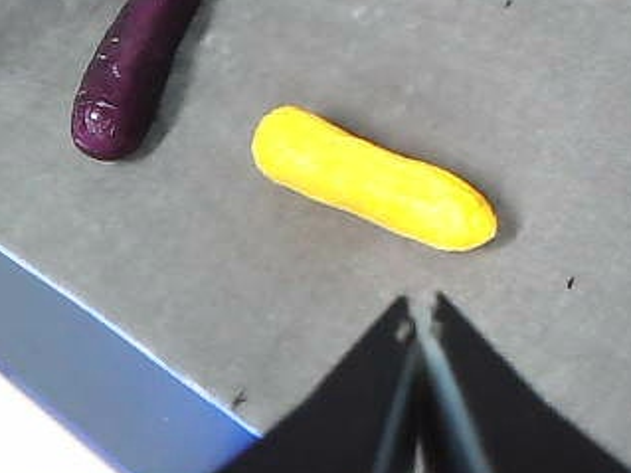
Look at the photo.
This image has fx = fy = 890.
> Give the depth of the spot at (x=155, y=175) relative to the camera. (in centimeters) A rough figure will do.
around 50 centimeters
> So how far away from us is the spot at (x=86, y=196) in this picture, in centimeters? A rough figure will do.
around 51 centimeters
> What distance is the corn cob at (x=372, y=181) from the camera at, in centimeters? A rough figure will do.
around 41 centimeters
